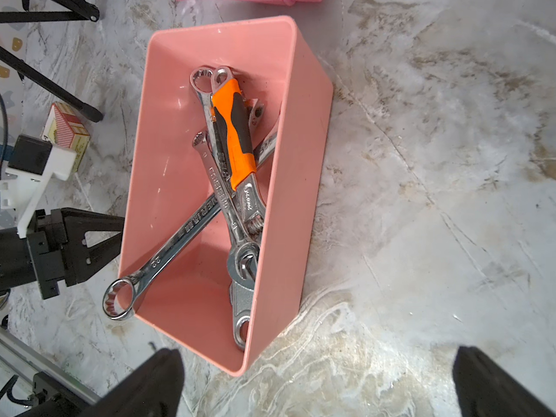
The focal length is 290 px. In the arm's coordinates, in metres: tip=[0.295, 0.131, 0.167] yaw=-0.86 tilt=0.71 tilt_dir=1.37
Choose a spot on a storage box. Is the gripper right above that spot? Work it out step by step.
Storage box: pixel (261, 46)
Going straight down, the gripper lands at: (410, 280)
Gap right in the picture ≈ -0.101 m
Gap up in the picture ≈ 0.174 m
Picture right, in the arm's axes = (cos(yaw), sin(yaw)) = (cos(-0.86), sin(-0.86)) = (0.652, -0.758)
Picture up, in the arm's axes = (-sin(yaw), cos(yaw)) = (0.758, 0.652)
Move = gap right × picture right + gap up × picture up = -0.101 × (0.652, -0.758) + 0.174 × (0.758, 0.652) = (0.066, 0.190) m
Target = tip + move = (0.295, 0.131) + (0.066, 0.190) = (0.361, 0.321) m
Distance to move = √(0.066² + 0.190²) = 0.201 m
Lined up (within 0.02 m)? 0.201 ≥ 0.02, so no
